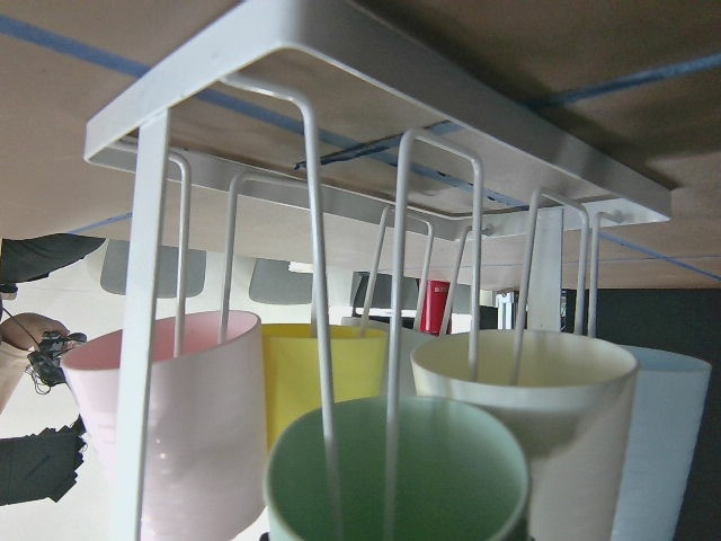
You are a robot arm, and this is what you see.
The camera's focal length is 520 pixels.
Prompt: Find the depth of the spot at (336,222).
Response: Roughly 383 millimetres.

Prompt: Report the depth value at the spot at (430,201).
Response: Roughly 299 millimetres.

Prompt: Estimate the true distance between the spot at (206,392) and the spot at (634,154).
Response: Roughly 184 millimetres.

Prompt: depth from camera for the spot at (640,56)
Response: Roughly 128 millimetres.

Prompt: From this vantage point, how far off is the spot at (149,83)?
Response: Roughly 148 millimetres.

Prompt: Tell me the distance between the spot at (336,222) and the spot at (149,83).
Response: Roughly 240 millimetres.

